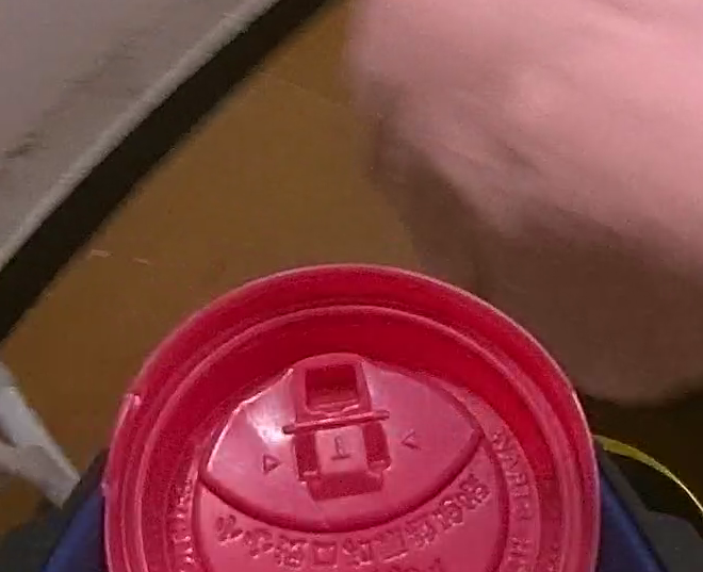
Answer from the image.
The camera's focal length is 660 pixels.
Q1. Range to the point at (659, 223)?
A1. 32.1 centimeters

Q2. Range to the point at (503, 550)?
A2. 9.6 centimeters

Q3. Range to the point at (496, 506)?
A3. 10.1 centimeters

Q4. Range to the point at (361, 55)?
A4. 49.0 centimeters

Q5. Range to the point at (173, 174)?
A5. 101.2 centimeters

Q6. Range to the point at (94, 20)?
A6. 80.6 centimeters

